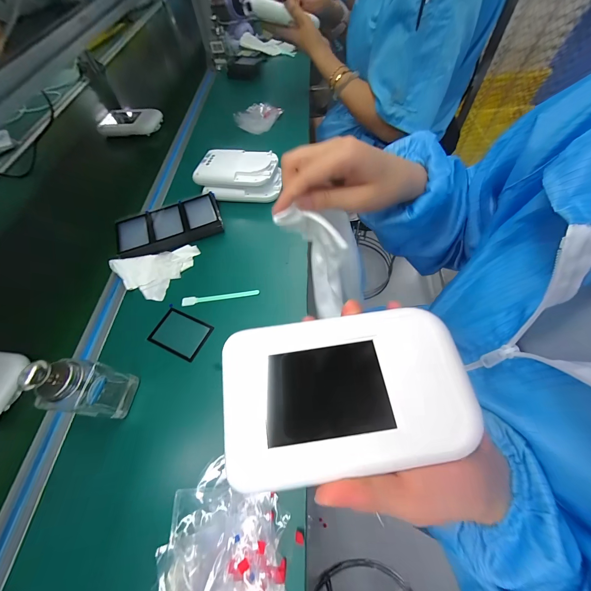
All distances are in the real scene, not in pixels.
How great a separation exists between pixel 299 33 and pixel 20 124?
74.8 centimetres

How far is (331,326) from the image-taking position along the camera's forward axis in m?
0.184

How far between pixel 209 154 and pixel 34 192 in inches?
18.36

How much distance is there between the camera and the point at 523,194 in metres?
0.225

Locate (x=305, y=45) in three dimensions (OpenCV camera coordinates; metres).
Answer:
(0.022, -0.525, 0.550)

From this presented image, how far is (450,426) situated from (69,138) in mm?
958

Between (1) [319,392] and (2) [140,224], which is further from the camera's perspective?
(2) [140,224]

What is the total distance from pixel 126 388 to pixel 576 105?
0.520 metres

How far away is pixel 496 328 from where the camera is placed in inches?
8.17

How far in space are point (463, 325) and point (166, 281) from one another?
1.388 feet

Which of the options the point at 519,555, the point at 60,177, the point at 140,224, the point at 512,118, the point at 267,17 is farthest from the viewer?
the point at 512,118

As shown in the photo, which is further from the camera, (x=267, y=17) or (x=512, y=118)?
(x=512, y=118)

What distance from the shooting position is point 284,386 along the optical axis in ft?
0.547

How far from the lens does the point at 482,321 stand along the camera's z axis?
22.5 cm

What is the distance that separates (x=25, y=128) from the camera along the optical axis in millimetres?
695

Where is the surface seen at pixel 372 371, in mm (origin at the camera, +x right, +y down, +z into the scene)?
(50, 49, 170)

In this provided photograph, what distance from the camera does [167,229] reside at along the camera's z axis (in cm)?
49.7

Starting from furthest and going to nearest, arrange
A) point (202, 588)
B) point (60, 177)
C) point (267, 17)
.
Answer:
1. point (60, 177)
2. point (267, 17)
3. point (202, 588)

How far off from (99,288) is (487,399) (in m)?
0.894

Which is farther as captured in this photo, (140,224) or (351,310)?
(140,224)

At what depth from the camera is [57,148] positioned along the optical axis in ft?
2.115

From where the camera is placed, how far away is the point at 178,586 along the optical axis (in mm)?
241

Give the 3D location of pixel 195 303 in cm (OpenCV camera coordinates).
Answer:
(-15.7, 1.3, 41.1)
